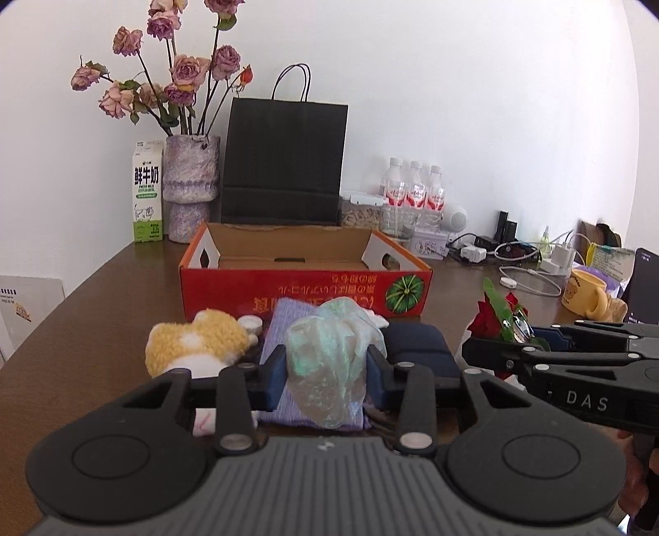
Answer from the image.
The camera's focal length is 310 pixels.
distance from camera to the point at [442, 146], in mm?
767 mm
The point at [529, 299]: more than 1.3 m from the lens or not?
Nope
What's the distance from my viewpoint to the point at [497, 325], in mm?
164 mm
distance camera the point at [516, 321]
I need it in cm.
16.4 cm
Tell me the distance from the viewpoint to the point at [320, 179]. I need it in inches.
25.1 in
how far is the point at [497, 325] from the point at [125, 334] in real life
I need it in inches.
14.6 in
